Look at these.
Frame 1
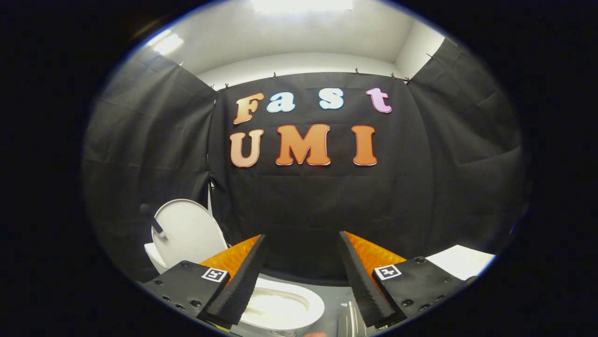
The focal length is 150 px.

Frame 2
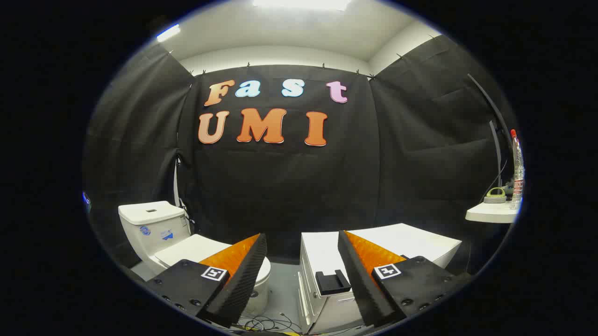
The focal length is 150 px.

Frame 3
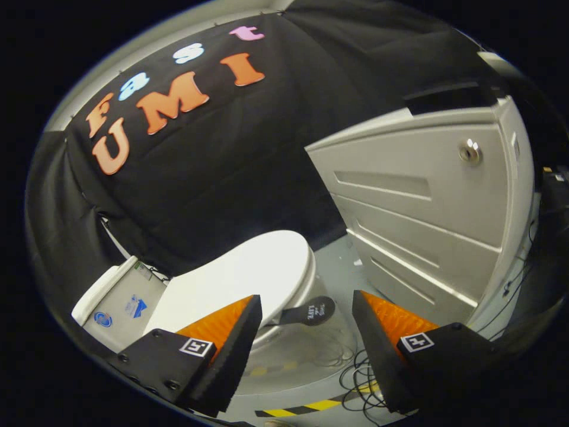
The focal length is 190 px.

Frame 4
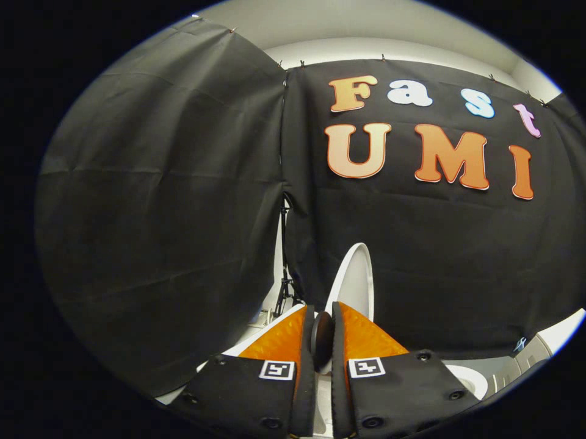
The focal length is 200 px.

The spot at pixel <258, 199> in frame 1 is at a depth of 1122 mm.
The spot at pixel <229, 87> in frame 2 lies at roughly 1030 mm from the camera.
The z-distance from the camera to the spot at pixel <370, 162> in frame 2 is 1058 mm.
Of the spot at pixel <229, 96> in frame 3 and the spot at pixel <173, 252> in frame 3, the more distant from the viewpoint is the spot at pixel <173, 252> in frame 3.
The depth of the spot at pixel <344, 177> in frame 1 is 960 mm.
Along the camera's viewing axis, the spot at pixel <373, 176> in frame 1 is 913 mm out.
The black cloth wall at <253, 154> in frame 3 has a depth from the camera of 986 mm.
